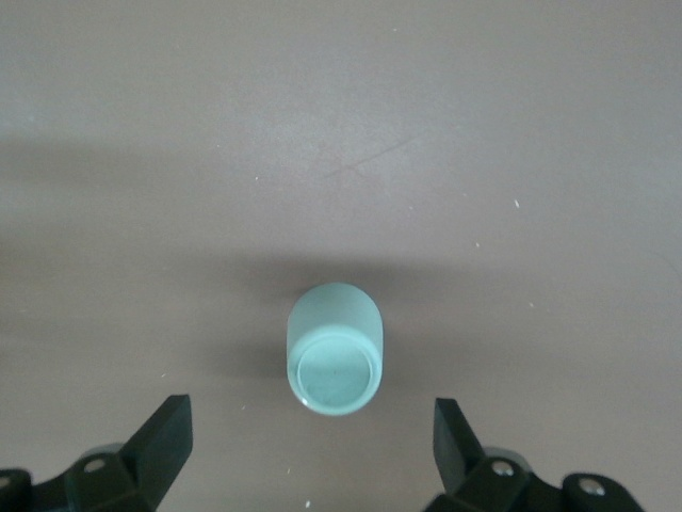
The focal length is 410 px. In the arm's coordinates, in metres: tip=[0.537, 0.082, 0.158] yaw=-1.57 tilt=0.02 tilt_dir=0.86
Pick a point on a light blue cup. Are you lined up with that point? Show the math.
Light blue cup: at (335, 331)
Where the gripper would land: (326, 347)
Offset right in the image ≈ 0.005 m
Offset up in the image ≈ 0.009 m
Image right, in the arm's axes = (cos(yaw), sin(yaw)) = (cos(-1.57), sin(-1.57)) = (0.001, -1.000)
Image up, in the arm's axes = (-sin(yaw), cos(yaw)) = (1.000, 0.001)
Move = offset right × image right + offset up × image up = 0.005 × (0.001, -1.000) + 0.009 × (1.000, 0.001) = (0.009, -0.005) m
New position = tip + move = (0.537, 0.082) + (0.009, -0.005) = (0.546, 0.077) m
Length of the move = √(0.009² + (-0.005)²) = 0.010 m
Lined up (within 0.02 m)? 0.010 < 0.02, so yes
